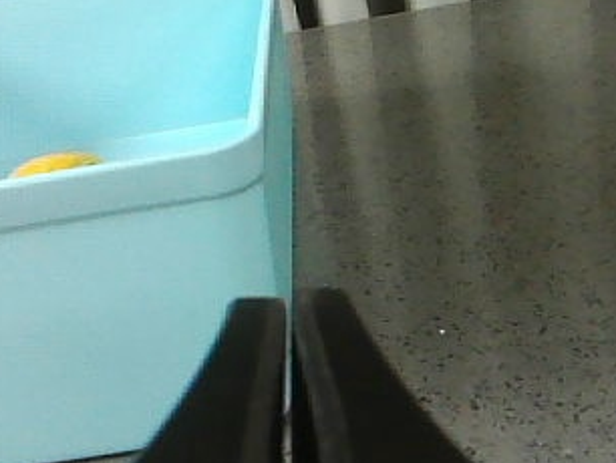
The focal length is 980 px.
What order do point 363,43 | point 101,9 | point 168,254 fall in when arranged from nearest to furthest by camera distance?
point 168,254 → point 101,9 → point 363,43

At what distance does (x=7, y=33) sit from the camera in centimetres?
56.7

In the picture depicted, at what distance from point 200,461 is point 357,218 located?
1.215 ft

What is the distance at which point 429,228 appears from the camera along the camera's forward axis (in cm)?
42.8

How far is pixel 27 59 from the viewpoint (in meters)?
0.574

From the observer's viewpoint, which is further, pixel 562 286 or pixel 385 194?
pixel 385 194

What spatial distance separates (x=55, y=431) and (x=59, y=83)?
0.311m

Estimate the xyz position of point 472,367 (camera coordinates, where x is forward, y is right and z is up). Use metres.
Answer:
(0.335, 0.054, -0.044)

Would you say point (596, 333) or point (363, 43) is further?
point (363, 43)

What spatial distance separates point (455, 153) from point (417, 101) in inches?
3.25

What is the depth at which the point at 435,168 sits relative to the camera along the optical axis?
482mm

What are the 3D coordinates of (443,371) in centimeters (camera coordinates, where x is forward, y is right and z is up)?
(33.7, 4.5, -4.6)

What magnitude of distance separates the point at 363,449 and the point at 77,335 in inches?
9.04

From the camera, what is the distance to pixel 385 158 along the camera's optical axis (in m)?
0.506

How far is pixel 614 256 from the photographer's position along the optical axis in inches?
14.97

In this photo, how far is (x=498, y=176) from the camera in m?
0.462

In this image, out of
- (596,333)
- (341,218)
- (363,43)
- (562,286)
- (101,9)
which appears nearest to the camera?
(596,333)

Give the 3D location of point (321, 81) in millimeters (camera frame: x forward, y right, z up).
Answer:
(634, 9, 97)

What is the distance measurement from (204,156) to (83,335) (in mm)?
70

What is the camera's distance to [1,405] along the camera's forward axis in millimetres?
312

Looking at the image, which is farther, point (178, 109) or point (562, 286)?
point (178, 109)

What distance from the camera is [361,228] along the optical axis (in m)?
0.441

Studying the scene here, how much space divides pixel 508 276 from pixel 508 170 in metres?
0.098
